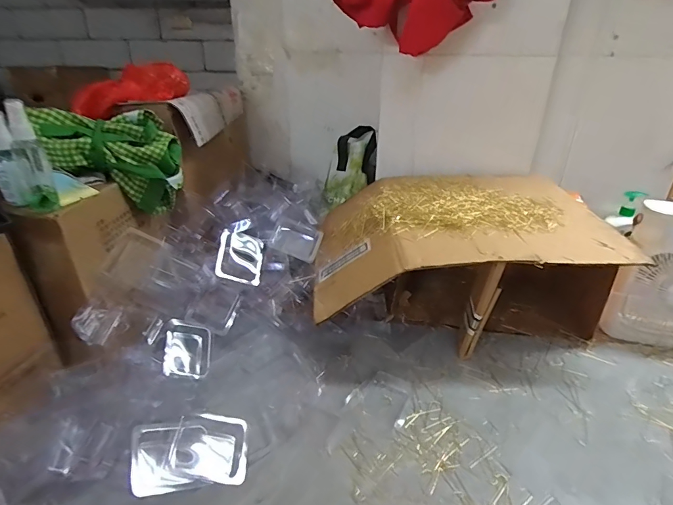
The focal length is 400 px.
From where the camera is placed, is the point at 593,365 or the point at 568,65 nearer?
the point at 593,365

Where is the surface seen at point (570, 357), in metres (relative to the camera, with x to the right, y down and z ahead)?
(0.406, 0.182, 0.685)

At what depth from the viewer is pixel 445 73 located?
2.734ft

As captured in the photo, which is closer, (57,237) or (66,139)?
(57,237)

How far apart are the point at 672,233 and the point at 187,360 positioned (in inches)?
32.90

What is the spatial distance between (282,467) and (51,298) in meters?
0.405

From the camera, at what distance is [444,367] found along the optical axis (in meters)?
0.659

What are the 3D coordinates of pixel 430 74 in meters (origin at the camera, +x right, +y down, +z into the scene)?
(0.197, -0.374, 0.833)

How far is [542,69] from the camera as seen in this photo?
806mm

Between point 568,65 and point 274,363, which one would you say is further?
point 568,65

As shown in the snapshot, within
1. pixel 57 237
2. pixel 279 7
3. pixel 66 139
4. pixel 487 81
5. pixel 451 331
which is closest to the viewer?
pixel 57 237

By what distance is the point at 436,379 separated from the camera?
0.640 m

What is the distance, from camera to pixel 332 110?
1008 mm

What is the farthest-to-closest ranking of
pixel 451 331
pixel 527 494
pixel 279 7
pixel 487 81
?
pixel 279 7 → pixel 487 81 → pixel 451 331 → pixel 527 494

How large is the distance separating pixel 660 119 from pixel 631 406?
28.10 inches

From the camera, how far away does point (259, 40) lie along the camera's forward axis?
3.160 feet

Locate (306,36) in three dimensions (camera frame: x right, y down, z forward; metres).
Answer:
(-0.070, -0.507, 0.930)

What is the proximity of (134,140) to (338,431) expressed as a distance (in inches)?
22.16

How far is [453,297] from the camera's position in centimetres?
88.7

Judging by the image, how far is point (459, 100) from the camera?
0.857 meters

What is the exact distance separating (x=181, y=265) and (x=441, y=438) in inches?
20.22

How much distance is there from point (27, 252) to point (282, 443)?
0.416m

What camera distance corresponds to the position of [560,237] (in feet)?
2.095
